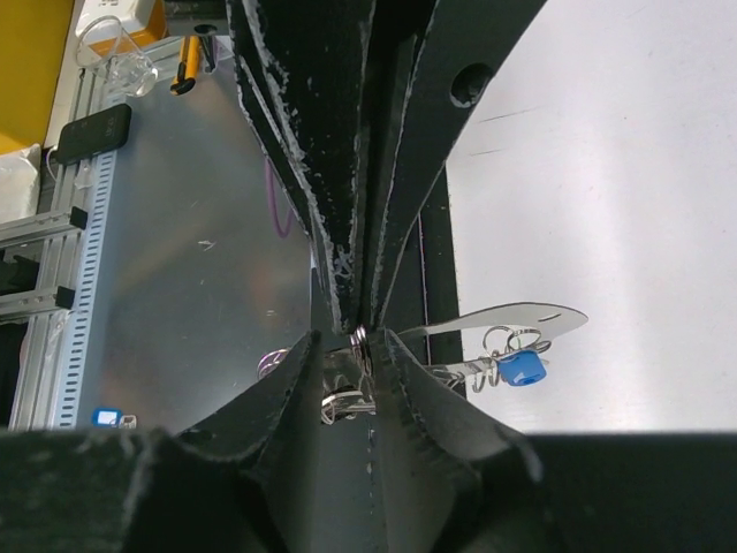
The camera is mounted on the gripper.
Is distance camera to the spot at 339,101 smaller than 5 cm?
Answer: no
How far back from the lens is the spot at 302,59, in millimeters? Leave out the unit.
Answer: 84
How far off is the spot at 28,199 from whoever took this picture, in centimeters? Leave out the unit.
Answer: 203.0
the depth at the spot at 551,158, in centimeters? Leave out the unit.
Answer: 51.8
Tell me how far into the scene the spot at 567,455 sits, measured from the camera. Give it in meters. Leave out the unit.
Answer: 0.033
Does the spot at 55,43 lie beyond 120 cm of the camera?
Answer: yes
